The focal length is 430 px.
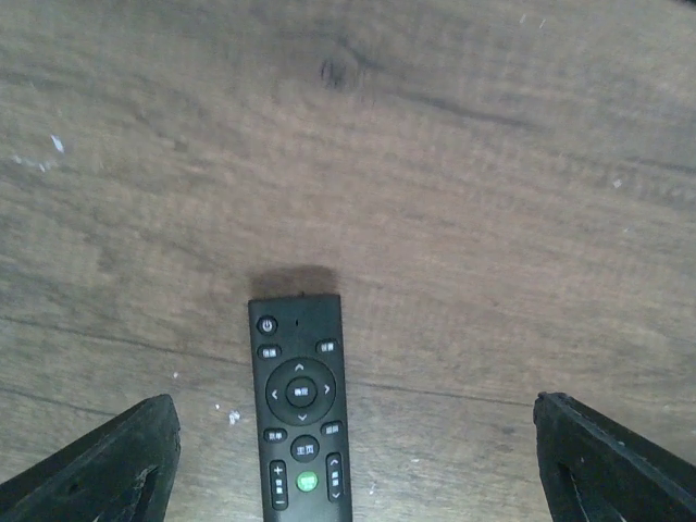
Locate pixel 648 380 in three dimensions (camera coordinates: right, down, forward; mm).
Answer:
(159, 62, 226)

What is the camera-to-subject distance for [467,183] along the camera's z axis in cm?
20.4

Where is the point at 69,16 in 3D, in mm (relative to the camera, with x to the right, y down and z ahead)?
(-116, -101, 172)

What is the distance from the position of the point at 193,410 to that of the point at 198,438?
0.044ft

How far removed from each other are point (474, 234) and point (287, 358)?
0.345ft

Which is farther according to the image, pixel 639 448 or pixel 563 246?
pixel 563 246

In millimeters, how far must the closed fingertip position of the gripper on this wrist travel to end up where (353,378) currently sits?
106

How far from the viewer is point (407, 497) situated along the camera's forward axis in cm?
20.7

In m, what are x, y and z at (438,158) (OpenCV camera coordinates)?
(0.041, -0.050, 0.201)

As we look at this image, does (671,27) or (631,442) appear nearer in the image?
(631,442)

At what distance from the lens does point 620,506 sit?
0.212ft

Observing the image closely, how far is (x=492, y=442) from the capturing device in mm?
213

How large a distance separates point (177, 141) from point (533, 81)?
17.0 centimetres

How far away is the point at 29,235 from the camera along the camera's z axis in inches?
6.85

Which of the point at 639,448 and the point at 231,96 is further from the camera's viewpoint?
the point at 231,96

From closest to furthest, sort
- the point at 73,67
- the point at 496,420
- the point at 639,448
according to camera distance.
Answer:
the point at 639,448, the point at 73,67, the point at 496,420

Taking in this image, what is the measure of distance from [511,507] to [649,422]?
0.292 feet

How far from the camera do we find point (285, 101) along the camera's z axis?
0.188 meters

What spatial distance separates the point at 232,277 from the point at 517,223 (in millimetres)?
138

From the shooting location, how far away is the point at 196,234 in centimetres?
18.5

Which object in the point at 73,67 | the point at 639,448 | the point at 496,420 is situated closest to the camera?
the point at 639,448

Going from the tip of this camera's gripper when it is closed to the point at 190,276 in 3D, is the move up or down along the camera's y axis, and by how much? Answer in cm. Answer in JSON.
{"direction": "up", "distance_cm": 2.9}

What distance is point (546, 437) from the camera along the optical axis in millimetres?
88

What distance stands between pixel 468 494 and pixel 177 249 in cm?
18.3

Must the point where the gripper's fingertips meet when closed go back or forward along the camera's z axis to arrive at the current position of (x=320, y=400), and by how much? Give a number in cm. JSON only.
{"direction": "forward", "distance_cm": 8.7}

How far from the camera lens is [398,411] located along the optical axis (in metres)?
0.204

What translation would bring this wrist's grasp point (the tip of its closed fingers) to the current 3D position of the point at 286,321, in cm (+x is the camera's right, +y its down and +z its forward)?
(-2.8, -1.1, 8.4)
